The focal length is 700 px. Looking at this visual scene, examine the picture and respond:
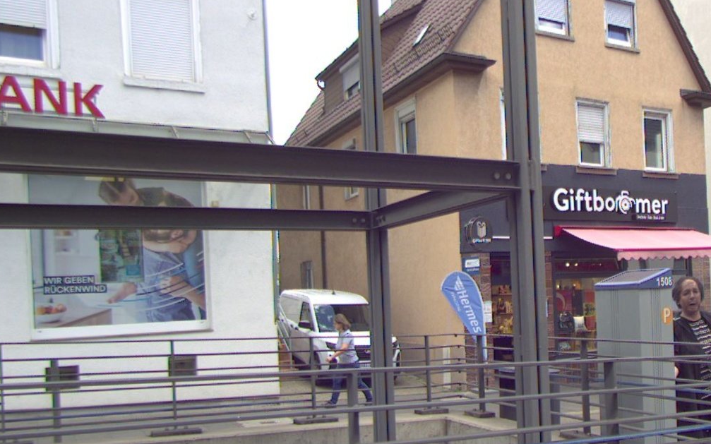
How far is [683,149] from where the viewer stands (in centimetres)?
1646

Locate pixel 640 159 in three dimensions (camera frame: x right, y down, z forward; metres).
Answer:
(7.72, -1.65, 18.26)

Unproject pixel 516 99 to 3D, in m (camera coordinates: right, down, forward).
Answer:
(0.72, -0.52, 3.11)

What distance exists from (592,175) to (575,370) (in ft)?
38.8

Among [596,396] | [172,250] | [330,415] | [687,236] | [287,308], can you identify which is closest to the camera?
[596,396]

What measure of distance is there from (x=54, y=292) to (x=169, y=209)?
773 centimetres

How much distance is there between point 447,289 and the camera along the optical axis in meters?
13.7

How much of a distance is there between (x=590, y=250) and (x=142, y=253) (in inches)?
374

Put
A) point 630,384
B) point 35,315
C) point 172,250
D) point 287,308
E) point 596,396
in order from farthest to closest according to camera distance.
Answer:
1. point 287,308
2. point 172,250
3. point 35,315
4. point 596,396
5. point 630,384

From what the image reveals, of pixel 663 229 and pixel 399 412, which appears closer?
pixel 399 412

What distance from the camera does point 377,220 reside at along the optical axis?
4.55 meters

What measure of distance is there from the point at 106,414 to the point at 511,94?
903 centimetres

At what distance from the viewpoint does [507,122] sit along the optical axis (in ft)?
10.0

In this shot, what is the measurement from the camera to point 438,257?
46.7ft

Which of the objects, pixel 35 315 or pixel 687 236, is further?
pixel 687 236

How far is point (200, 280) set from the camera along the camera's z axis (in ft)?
38.8

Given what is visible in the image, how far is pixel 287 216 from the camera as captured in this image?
4403 mm

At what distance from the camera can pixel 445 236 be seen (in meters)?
14.0

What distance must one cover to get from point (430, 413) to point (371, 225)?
6.16 m

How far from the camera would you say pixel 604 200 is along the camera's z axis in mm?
15100

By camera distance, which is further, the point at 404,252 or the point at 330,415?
the point at 404,252

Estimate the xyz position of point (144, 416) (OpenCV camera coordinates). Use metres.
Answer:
(-2.92, 2.64, 9.99)

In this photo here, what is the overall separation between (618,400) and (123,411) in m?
8.29
